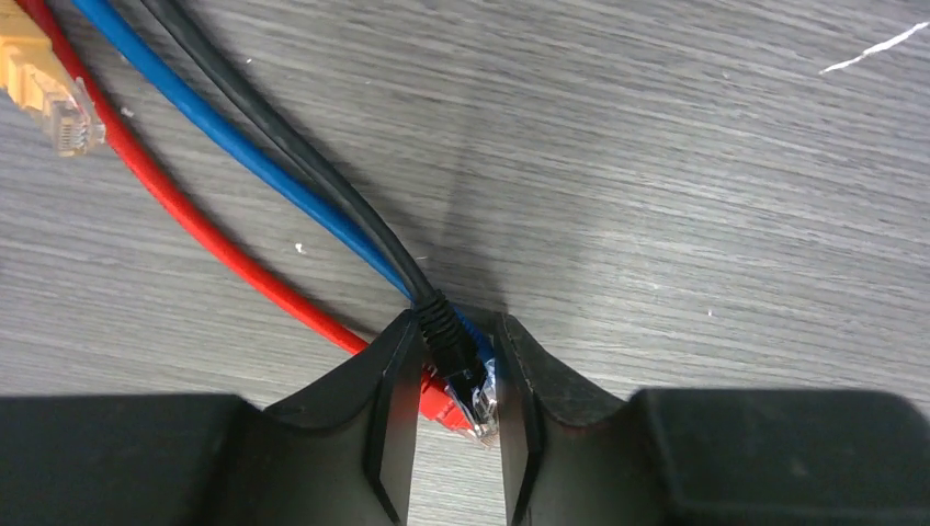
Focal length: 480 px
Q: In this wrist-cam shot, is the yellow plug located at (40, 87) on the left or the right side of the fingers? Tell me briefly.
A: Relative to my fingers, the yellow plug located at (40, 87) is on my left.
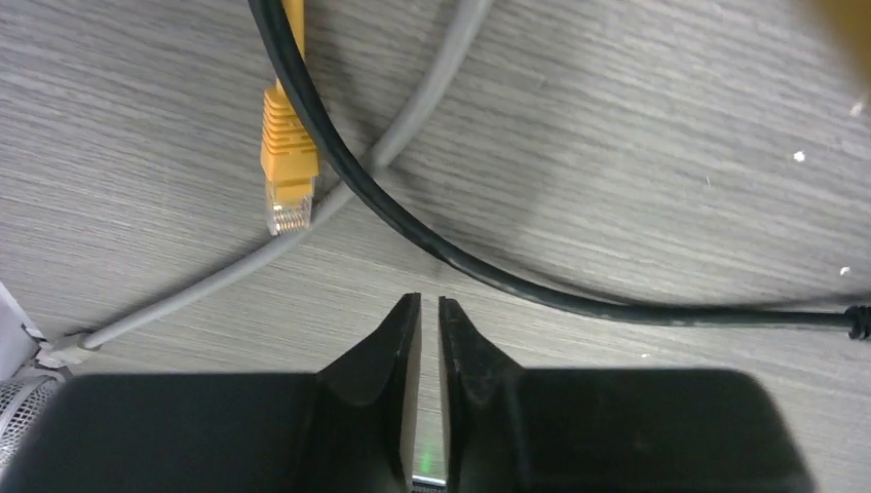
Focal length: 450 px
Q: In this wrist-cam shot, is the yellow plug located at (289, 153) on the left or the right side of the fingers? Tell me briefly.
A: Relative to my fingers, the yellow plug located at (289, 153) is on my left.
